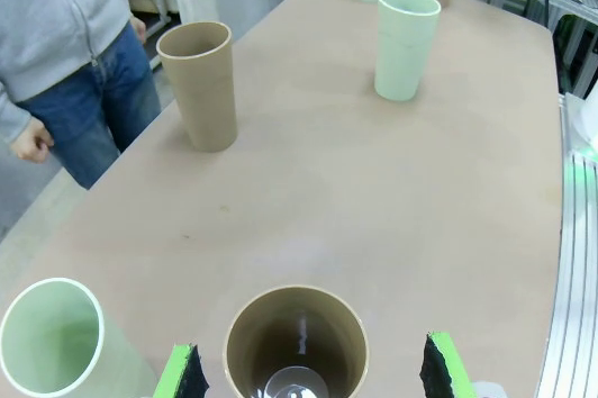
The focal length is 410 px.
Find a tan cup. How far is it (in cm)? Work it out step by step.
Pixel: (196, 88)
Opposite edges: (172, 89), (233, 85)
Span in the image = √((233 − 172)² + (89 − 85)²) = 61 px
Actual span ≈ 7.3 cm
Distance from the camera = focal length × actual span / span in the image = 410 × 7.3 / 61 = 49.1 cm
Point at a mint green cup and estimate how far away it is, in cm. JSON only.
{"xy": [402, 34], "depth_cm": 48.2}
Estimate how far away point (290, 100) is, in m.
0.599
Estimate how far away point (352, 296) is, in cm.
41.9
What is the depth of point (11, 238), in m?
1.590
